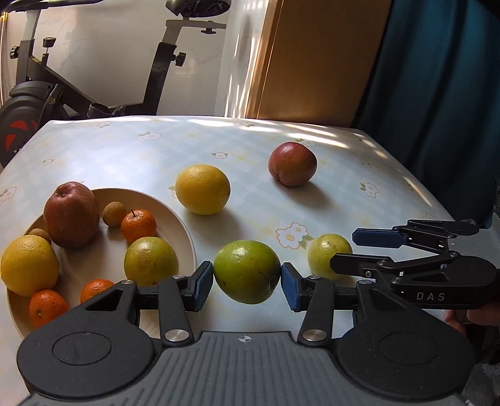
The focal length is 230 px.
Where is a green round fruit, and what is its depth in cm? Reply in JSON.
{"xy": [247, 276], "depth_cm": 13.9}
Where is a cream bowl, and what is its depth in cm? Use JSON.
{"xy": [184, 237], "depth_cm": 21.0}
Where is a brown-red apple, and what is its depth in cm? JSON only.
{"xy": [71, 215], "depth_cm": 16.7}
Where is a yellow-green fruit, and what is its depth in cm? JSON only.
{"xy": [152, 261], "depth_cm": 16.1}
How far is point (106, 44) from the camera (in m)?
0.690
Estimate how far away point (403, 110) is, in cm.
50.4
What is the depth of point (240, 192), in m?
0.308
